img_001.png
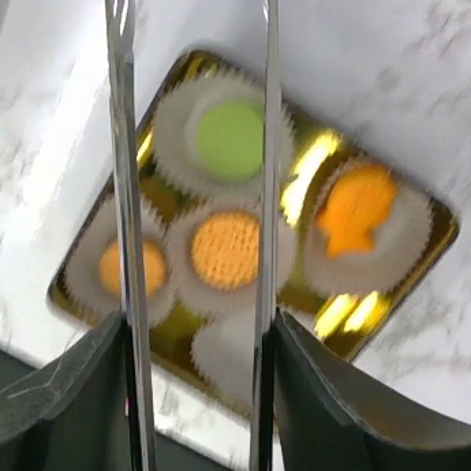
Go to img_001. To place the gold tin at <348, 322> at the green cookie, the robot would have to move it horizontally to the left in the image.
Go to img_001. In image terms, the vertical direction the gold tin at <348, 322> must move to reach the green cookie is up.
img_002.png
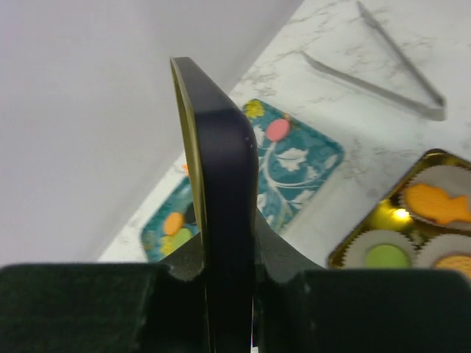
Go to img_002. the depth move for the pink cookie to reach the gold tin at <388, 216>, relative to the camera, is closer
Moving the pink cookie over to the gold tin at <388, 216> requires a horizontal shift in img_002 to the right.
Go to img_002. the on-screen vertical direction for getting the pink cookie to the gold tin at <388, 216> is down
